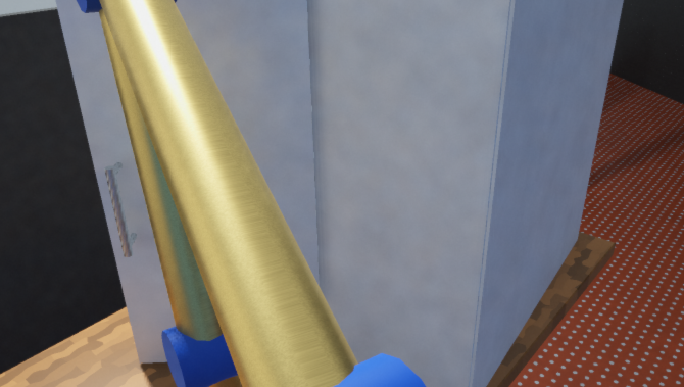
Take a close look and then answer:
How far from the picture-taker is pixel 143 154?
21.41 inches

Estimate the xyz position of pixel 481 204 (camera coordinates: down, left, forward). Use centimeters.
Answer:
(1.2, -14.7, 62.6)

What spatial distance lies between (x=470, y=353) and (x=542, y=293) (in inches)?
12.57

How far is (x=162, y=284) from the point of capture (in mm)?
799

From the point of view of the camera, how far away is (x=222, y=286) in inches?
11.56

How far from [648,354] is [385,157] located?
5.488 ft

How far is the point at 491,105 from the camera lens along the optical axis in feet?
1.897

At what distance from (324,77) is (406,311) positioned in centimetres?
30.3

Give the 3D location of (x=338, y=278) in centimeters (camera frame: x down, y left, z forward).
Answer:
(11.2, 0.4, 79.2)

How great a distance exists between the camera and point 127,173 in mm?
728

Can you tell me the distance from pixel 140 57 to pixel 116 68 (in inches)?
5.39

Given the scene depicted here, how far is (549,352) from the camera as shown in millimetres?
1940

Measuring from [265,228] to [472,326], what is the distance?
0.452 m

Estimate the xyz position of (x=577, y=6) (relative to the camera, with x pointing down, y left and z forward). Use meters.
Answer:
(-0.224, -0.283, 0.716)

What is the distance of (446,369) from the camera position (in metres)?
0.744

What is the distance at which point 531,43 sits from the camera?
601 mm

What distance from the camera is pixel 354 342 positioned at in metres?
0.823
